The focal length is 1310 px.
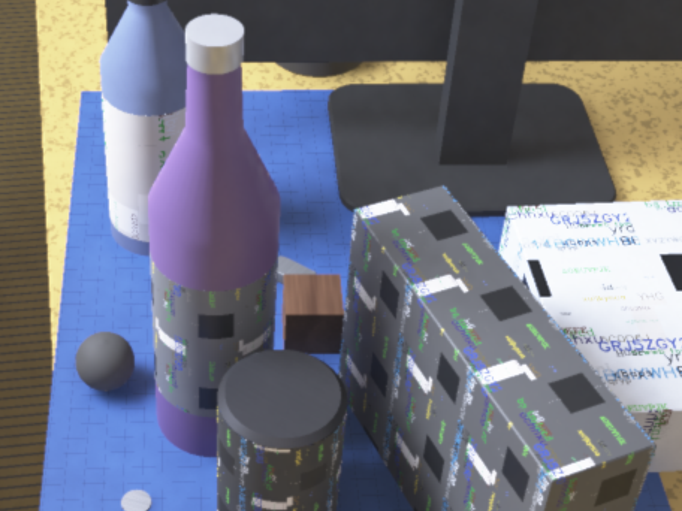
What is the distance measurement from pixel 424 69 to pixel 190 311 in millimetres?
497

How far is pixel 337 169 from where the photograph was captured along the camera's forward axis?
1.06 meters

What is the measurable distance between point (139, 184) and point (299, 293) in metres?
0.14

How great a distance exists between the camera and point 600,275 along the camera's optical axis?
2.971 feet

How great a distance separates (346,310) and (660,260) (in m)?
0.23

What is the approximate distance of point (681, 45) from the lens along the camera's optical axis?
1.04 metres

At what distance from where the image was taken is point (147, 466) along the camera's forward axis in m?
0.84

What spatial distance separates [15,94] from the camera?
236.0cm

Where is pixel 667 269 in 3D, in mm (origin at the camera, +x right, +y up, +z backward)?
(222, -9, -915)

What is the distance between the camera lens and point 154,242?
2.437 ft

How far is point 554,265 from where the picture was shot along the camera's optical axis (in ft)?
2.99

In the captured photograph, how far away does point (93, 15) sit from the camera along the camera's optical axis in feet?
3.99

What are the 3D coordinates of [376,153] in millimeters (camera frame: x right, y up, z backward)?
(28, 83, -1072)
